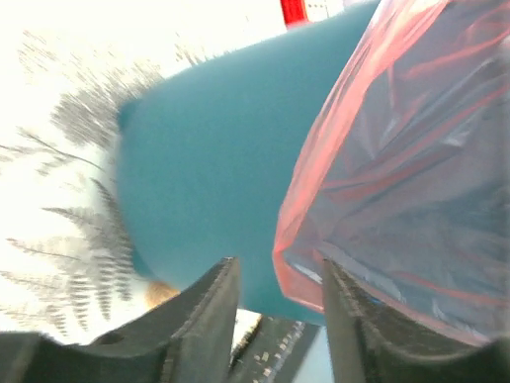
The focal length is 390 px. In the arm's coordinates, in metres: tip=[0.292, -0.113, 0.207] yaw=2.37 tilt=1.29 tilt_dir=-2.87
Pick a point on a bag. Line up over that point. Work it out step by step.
Bag: at (415, 187)
Going straight down, the gripper lands at: (22, 264)
Gap right in the image ≈ 0.039 m
Gap up in the image ≈ 0.034 m
Image right, in the arm's axes = (cos(yaw), sin(yaw)) = (cos(2.37), sin(2.37)) = (-0.717, 0.697)
Image up, in the arm's axes = (-sin(yaw), cos(yaw)) = (-0.697, -0.717)
Move = gap right * image right + gap up * image up = 0.039 * (-0.717, 0.697) + 0.034 * (-0.697, -0.717) = (-0.052, 0.003) m
Goal = tip + move = (0.292, -0.113) + (-0.052, 0.003) = (0.240, -0.110) m
Distance to move = sqrt((-0.052)^2 + 0.003^2) = 0.052 m
Lined up to begin with (within 0.02 m)? 0.052 >= 0.02, so no
